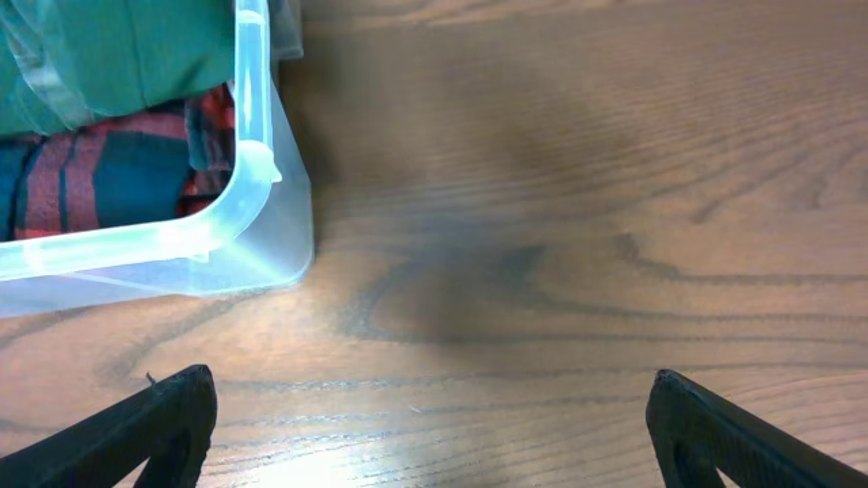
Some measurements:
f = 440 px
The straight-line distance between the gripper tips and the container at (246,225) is 8.7 cm.
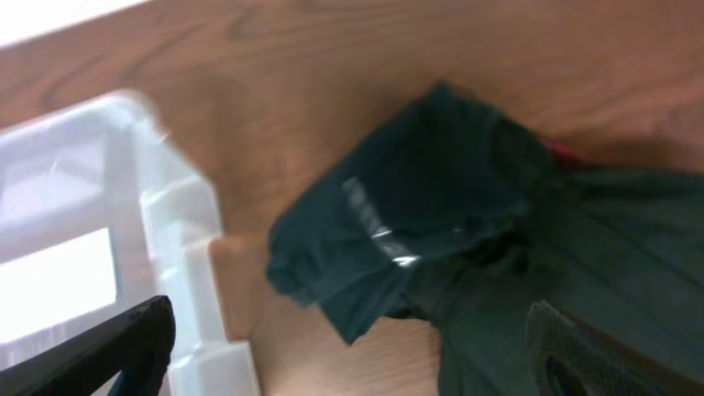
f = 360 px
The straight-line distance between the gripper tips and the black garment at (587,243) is 29.2 cm.
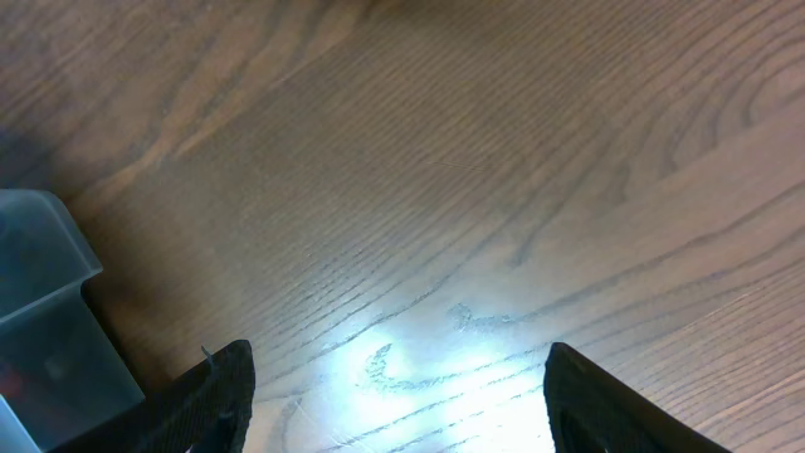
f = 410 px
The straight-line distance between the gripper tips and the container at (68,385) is 25.3 cm.
